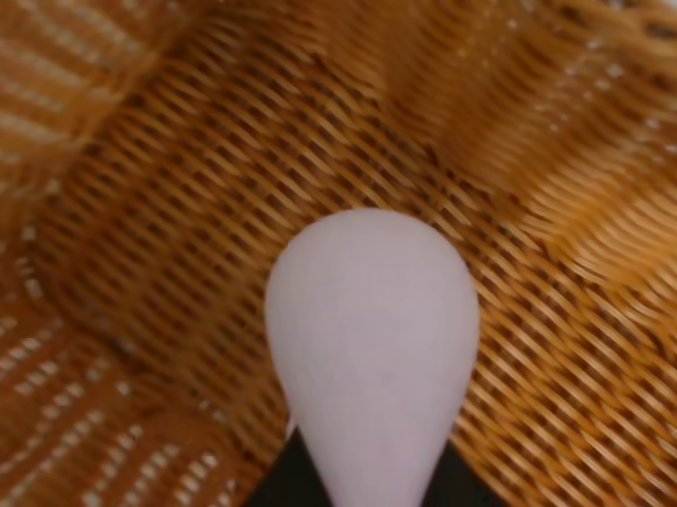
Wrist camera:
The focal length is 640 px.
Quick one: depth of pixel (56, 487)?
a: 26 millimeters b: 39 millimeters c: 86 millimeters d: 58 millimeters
c
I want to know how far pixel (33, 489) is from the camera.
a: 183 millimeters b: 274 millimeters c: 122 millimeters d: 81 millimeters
d
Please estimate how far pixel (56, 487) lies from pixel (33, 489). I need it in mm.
5 millimeters
